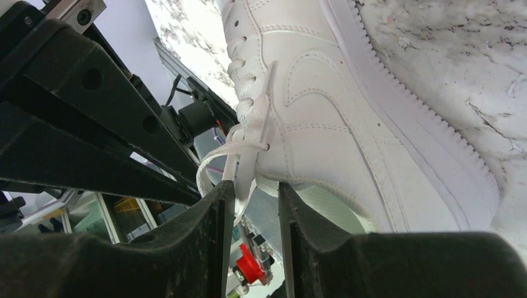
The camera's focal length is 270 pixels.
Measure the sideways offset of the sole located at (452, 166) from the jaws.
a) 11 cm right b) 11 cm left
a)

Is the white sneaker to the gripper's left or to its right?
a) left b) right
b)

